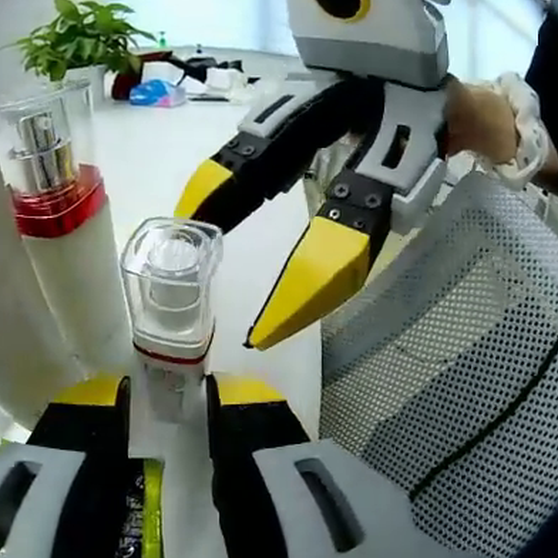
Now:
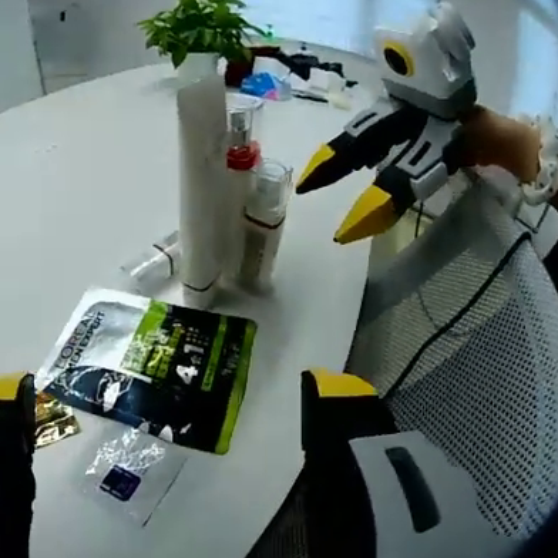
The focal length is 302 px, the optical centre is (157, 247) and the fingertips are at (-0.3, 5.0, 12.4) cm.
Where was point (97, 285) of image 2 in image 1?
out of view
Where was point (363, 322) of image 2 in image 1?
[325, 394]
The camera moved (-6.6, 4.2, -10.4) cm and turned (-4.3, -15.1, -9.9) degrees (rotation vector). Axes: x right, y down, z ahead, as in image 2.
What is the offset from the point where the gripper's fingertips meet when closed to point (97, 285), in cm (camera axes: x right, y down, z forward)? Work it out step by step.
In image 1: out of view, so can't triangulate
Depth ≈ 29.2 cm
Right of the camera = (x - centre x) * depth / focal length = (97 - 157) * 29.2 / 302 = -5.8 cm
Down from the camera = (y - centre y) * depth / focal length = (285 - 247) * 29.2 / 302 = 3.7 cm
From the fingertips = (right, down, depth) - fingertips = (-5.8, 3.7, 29.2) - (-0.3, 5.0, 12.4) = (-5.5, -1.3, 16.8) cm
Between the fingers? no
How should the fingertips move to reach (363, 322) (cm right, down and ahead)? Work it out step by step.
In image 1: (325, 394)
Lens distortion: too large to triangulate
Depth ≈ 24.8 cm
Right of the camera ≈ 21.1 cm
Down from the camera ≈ 7.6 cm
From the fingertips = (right, down, depth) - fingertips = (21.1, 7.6, 24.8) - (-0.3, 5.0, 12.4) = (21.4, 2.6, 12.4) cm
Between the fingers? no
